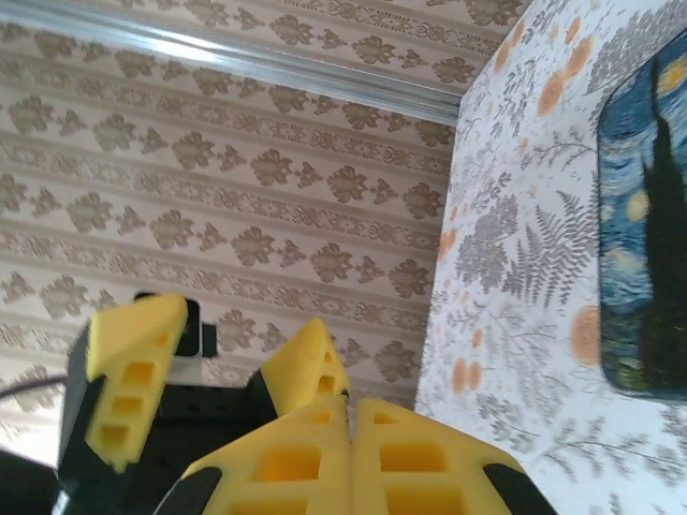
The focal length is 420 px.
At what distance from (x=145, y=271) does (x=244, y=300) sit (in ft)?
0.55

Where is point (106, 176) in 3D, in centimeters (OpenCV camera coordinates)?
(-40.1, -13.5, 69.5)

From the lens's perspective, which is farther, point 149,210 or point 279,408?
point 149,210

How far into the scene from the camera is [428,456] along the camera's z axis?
0.235ft

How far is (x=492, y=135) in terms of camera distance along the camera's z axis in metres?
0.52

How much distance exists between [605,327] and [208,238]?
0.64 metres

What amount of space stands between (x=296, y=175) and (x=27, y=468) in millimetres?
575

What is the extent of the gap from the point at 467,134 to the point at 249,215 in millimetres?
373

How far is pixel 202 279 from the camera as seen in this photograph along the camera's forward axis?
68.8 cm

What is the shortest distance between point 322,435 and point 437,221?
2.298ft

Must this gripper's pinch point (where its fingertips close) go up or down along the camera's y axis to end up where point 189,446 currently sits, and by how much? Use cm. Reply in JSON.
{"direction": "down", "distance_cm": 5.5}

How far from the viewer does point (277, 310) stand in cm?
69.4

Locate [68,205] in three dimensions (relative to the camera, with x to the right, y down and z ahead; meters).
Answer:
(-0.457, -0.085, 0.680)

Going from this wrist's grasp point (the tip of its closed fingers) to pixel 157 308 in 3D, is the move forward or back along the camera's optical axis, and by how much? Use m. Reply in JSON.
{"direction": "forward", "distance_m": 0.064}

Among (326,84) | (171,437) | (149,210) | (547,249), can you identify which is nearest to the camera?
(171,437)

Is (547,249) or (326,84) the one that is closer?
(547,249)

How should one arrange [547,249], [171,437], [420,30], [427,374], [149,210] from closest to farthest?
[171,437]
[547,249]
[427,374]
[420,30]
[149,210]

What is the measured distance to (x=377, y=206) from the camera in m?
0.74

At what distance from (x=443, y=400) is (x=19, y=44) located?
888mm

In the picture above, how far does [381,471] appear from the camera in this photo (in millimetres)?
63

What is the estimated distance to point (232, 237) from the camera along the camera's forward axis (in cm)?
70.4

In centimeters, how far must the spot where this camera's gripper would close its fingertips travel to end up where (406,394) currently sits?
63.7

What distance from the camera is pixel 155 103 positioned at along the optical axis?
2.374 feet

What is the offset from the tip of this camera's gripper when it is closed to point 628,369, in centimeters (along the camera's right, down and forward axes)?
(9.6, 0.3, 5.0)

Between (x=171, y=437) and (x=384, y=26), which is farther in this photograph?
(x=384, y=26)

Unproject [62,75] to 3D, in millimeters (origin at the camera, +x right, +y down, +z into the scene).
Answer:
(-488, -312, 712)

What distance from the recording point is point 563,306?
1.017ft
